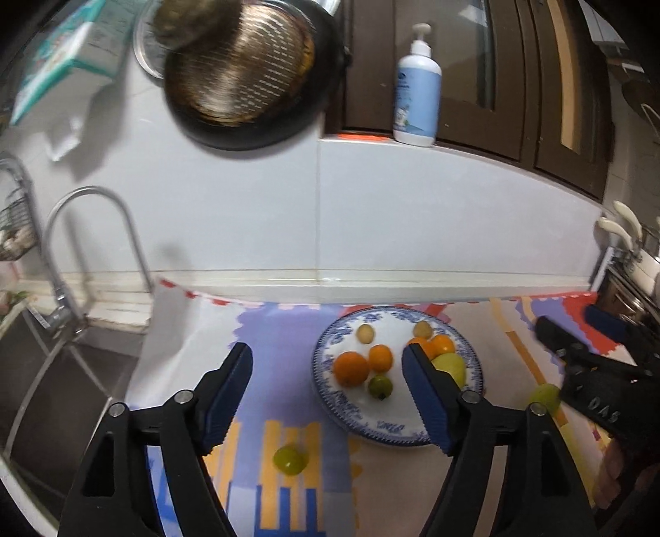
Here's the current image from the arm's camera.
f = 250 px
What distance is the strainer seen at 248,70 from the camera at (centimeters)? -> approximately 18.7 cm
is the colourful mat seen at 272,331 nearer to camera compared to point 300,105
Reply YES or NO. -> NO
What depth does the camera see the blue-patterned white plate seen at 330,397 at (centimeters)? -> approximately 25.1 cm
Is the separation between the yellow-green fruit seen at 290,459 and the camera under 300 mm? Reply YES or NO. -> YES
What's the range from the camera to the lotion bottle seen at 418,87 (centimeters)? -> approximately 23.7 cm
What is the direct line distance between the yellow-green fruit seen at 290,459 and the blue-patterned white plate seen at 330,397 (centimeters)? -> approximately 8.5 cm
